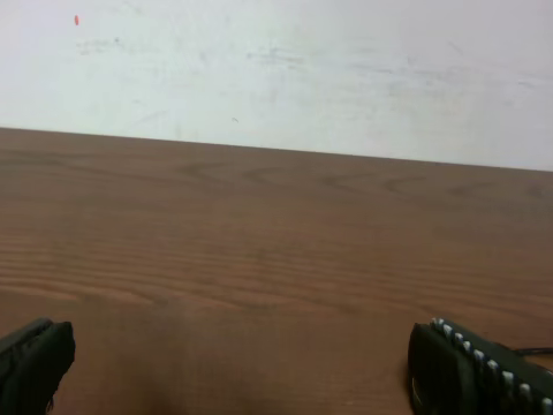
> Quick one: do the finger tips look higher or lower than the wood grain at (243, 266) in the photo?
lower
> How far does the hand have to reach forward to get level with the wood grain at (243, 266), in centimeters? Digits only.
23.5
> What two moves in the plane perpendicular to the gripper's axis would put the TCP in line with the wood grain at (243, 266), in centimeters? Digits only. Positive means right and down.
[-0.1, 14.2]
